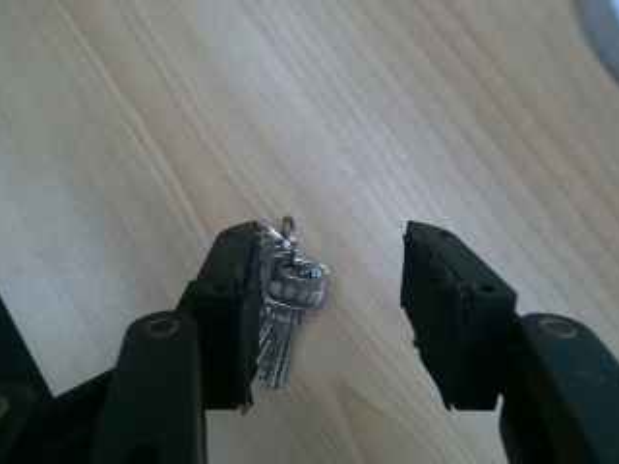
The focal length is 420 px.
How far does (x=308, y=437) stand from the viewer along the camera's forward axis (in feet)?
0.539

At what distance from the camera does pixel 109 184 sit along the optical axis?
178mm

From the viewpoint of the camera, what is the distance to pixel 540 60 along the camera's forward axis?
185mm

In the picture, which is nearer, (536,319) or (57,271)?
(536,319)

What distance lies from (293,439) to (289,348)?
3.5cm

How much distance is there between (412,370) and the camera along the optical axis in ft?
0.549

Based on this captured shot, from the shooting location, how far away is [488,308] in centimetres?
7.1

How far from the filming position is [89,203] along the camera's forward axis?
177 millimetres

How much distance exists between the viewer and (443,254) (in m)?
0.086

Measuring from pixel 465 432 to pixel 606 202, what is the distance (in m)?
0.110

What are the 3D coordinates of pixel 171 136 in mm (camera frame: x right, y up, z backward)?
(-60, 42, -181)

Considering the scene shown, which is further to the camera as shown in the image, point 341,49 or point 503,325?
point 341,49

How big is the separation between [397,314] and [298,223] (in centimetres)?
5.4

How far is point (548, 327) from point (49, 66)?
0.216m

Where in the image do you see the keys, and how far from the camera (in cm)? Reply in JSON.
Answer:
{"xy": [291, 310], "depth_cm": 16.4}

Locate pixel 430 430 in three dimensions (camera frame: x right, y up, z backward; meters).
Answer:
(0.047, -0.077, -0.164)

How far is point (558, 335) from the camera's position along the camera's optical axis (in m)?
0.066

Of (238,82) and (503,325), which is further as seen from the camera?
(238,82)
